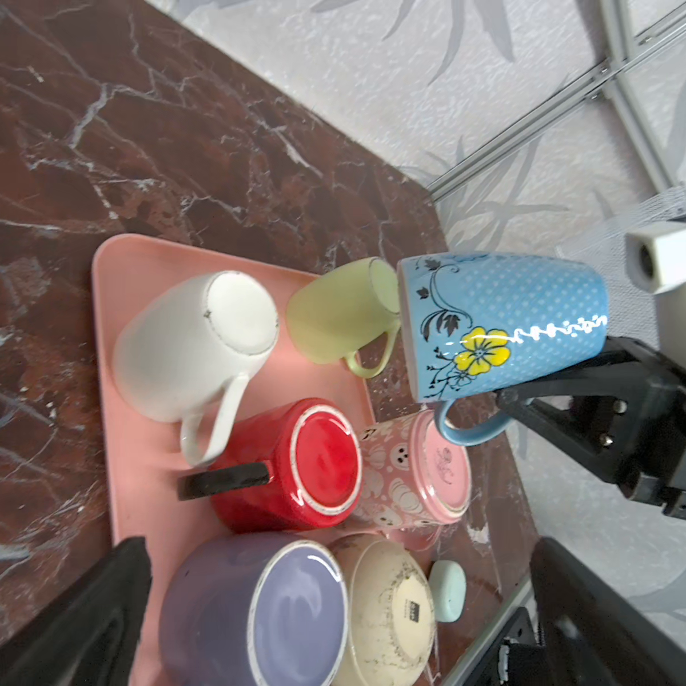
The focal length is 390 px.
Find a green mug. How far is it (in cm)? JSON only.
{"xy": [344, 321], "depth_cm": 36.6}
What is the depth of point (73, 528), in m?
0.225
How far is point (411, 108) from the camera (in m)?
0.682
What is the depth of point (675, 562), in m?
0.613
